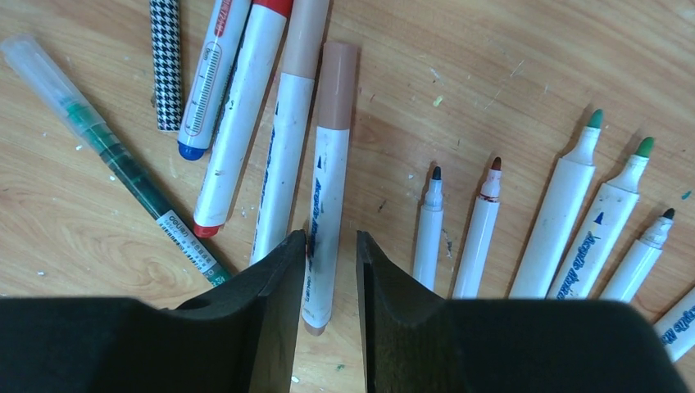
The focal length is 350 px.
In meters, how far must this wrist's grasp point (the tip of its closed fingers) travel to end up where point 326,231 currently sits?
0.007

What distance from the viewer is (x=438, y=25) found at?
0.416 ft

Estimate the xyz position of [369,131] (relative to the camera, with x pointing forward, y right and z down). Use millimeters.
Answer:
(140, 10, -25)

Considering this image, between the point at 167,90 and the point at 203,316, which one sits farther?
the point at 167,90

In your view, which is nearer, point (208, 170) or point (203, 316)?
point (203, 316)

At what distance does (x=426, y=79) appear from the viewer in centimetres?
13.2

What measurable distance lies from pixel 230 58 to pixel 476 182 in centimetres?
10.6

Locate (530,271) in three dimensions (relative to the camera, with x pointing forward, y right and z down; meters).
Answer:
(0.146, 0.078, 0.032)

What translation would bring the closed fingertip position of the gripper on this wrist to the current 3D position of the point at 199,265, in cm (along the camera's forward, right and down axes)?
(0.2, -5.7, 1.1)

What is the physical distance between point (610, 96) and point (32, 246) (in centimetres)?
25.7

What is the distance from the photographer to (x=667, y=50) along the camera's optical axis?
4.91 inches

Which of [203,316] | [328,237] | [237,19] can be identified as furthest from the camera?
[328,237]

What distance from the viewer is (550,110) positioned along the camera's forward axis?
0.437 ft

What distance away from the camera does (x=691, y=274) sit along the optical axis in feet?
0.490

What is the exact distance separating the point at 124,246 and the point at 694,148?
0.241 metres

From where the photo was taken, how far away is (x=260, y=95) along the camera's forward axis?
133 millimetres

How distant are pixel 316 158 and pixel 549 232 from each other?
3.81 inches

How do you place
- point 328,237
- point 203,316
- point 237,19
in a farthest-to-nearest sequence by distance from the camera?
point 328,237 → point 237,19 → point 203,316

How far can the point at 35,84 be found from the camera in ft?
0.441

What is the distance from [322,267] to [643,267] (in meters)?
0.131

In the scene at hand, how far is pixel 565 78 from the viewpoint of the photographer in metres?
0.129

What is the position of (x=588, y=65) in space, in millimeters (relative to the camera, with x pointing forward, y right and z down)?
(128, 90, -47)

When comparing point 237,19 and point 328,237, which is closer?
point 237,19

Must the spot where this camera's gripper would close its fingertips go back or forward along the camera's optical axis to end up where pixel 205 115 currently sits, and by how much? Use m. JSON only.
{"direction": "back", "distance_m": 0.018}

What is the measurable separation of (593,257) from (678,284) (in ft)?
0.160

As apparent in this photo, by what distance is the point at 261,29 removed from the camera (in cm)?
12.3

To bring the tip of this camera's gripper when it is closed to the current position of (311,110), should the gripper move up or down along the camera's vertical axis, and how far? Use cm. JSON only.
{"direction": "up", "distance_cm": 5.2}
